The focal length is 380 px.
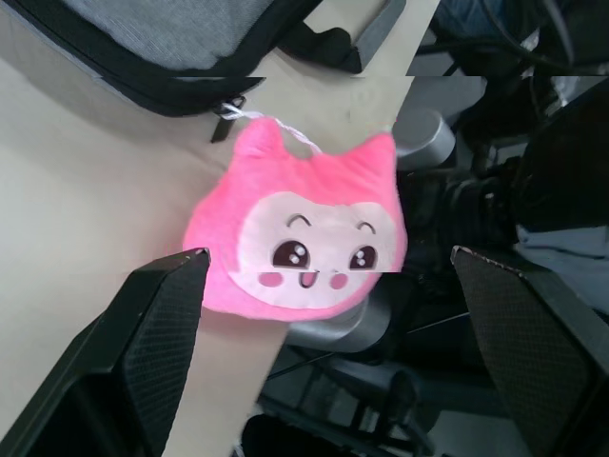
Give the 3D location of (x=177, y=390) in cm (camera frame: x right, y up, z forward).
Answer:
(-2.7, -3.4, 7.8)

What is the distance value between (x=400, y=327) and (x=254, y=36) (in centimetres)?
31.7

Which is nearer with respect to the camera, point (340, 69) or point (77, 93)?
point (77, 93)

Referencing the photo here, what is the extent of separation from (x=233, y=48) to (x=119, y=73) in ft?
0.190

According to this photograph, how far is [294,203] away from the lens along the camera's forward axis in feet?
0.497

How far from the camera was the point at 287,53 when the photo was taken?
0.753ft

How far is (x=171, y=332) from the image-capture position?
0.246 ft

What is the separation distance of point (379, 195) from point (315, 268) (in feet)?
0.143

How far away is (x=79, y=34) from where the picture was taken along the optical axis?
15.0 centimetres

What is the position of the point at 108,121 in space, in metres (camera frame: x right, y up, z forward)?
(-0.079, 0.043, 0.151)

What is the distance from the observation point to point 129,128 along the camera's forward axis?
155 mm

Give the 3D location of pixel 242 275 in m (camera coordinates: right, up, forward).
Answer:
(-0.024, -0.019, 0.147)

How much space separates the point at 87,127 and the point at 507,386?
0.537 feet

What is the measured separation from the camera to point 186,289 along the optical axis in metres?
0.085

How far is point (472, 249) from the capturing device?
0.098 m

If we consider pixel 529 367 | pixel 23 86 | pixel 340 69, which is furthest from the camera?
pixel 340 69

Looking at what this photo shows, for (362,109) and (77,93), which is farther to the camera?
(362,109)

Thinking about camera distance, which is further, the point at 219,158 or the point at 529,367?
the point at 219,158

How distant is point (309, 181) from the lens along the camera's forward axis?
0.515 ft

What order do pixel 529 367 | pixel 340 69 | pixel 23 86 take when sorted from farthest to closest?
1. pixel 340 69
2. pixel 23 86
3. pixel 529 367

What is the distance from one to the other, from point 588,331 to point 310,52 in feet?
0.738

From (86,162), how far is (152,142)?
0.027m

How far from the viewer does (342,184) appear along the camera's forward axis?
0.162 metres
